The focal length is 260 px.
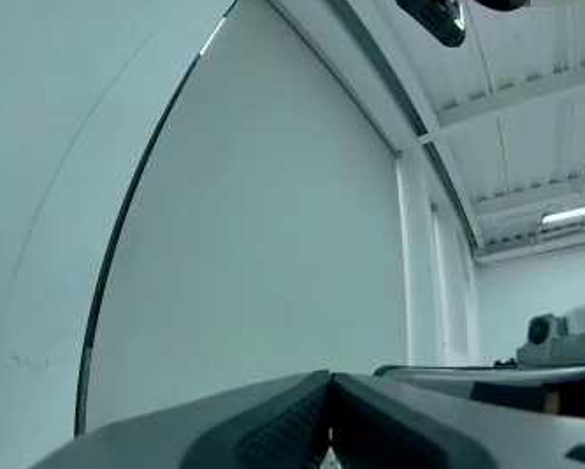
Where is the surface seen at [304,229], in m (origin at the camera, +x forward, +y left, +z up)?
(0.917, -0.042, 0.019)

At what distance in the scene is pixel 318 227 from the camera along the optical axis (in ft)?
3.235

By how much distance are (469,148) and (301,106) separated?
2082 mm

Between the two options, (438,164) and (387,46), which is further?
(438,164)

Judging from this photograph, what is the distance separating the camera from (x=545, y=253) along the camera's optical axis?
3.717 m

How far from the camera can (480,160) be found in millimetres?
2332

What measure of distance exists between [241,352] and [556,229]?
5.487m

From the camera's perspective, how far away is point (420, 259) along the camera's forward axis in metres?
1.586

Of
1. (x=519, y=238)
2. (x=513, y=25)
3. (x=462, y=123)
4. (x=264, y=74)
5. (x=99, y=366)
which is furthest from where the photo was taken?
(x=519, y=238)

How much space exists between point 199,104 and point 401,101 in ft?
5.386

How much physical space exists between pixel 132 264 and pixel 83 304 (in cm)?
21.4

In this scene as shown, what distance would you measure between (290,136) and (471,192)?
2.947m

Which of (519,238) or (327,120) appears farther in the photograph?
(519,238)

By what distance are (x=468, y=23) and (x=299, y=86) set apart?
1269 millimetres

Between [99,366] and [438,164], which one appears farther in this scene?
[438,164]

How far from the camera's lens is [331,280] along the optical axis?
97.4 cm

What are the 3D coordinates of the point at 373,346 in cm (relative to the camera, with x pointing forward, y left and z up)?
(110.6, -35.9, -51.4)

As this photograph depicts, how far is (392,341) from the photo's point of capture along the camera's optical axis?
4.156ft

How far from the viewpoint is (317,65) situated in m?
1.282

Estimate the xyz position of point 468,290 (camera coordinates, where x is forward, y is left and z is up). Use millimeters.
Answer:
(2780, -2140, -690)

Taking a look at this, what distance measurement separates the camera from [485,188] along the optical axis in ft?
9.065

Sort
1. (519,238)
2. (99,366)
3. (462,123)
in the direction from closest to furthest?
(99,366) < (462,123) < (519,238)

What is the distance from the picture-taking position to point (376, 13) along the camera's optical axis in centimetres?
115.1
